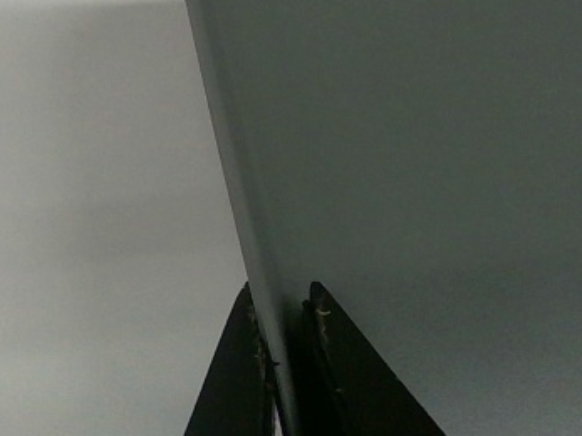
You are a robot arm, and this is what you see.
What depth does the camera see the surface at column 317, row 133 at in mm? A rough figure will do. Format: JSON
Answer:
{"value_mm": 122}
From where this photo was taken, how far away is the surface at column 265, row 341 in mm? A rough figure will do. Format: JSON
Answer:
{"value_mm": 85}
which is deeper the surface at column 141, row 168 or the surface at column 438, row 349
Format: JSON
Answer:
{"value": "surface at column 141, row 168"}
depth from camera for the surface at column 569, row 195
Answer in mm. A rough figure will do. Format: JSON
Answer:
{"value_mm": 129}
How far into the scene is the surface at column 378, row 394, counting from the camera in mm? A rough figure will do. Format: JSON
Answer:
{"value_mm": 77}
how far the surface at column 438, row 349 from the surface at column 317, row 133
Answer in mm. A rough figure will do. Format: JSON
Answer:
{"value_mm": 42}
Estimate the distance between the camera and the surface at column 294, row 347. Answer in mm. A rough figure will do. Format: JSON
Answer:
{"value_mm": 92}
